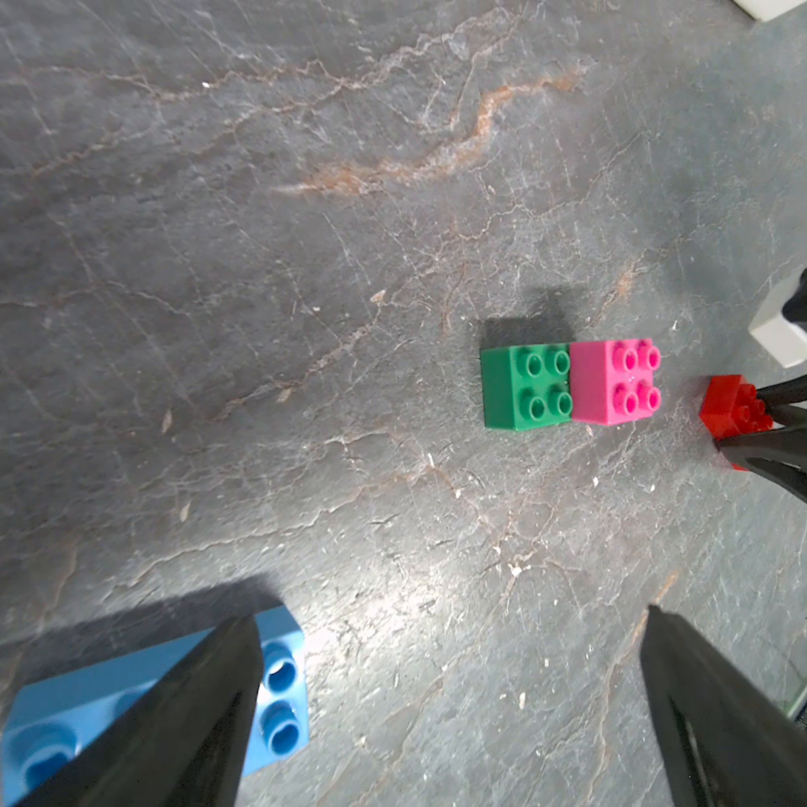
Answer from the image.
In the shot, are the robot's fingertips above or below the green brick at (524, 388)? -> Below
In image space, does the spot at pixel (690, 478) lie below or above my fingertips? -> Above
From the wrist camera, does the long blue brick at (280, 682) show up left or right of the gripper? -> Left
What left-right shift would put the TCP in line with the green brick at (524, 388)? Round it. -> 3 cm to the right
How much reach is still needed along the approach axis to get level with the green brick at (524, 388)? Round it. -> About 10 cm
